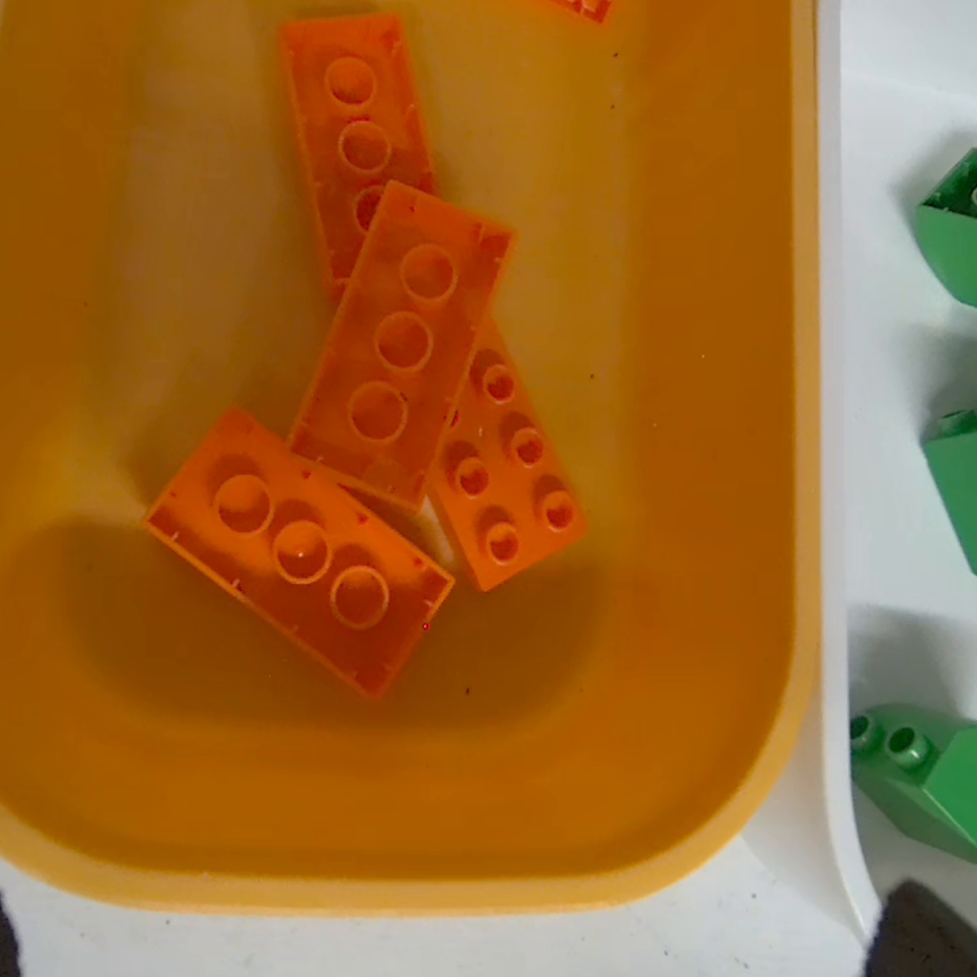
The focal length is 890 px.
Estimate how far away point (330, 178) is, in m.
0.215
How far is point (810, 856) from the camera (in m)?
0.176
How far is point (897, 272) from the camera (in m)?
0.264
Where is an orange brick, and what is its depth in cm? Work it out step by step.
Pixel: (251, 516)
Endpoints: (186, 462), (416, 642)
Size in the image = sqrt((416 - 186)**2 + (642 - 462)**2) = 292 px
Physical size ~ 6.4 cm
Depth = focal length * physical size / size in the image = 890 * 6.4 / 292 = 19.5 cm
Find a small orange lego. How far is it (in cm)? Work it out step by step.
Pixel: (418, 296)
Endpoints: (351, 481), (451, 206)
Size in the image = sqrt((451 - 351)**2 + (481 - 206)**2) = 293 px
Physical size ~ 6.3 cm
Depth = focal length * physical size / size in the image = 890 * 6.3 / 293 = 19.1 cm
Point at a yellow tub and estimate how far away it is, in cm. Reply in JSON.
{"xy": [119, 724], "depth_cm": 19.2}
